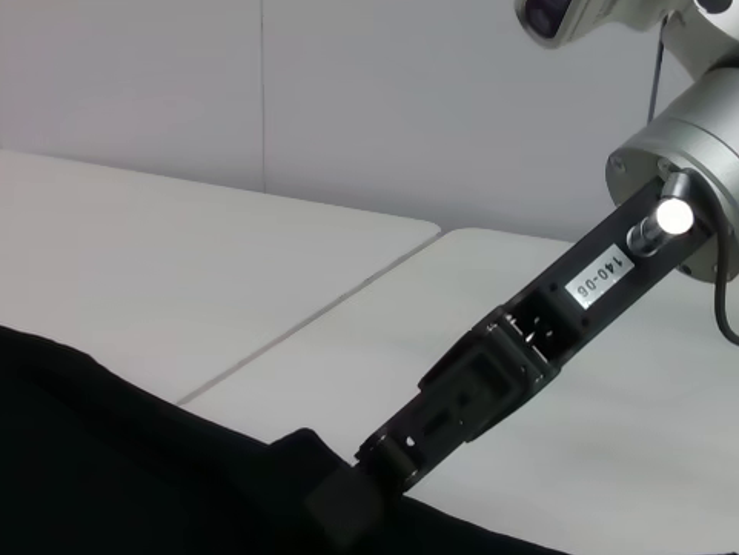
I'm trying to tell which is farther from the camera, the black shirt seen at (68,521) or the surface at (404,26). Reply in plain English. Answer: Between the black shirt seen at (68,521) and the surface at (404,26), the greater distance from the camera belongs to the surface at (404,26).
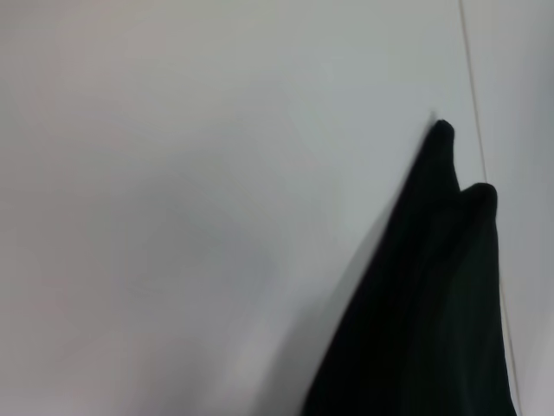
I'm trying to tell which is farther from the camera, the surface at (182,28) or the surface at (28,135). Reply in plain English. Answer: Between the surface at (182,28) and the surface at (28,135), the greater distance from the camera belongs to the surface at (182,28).
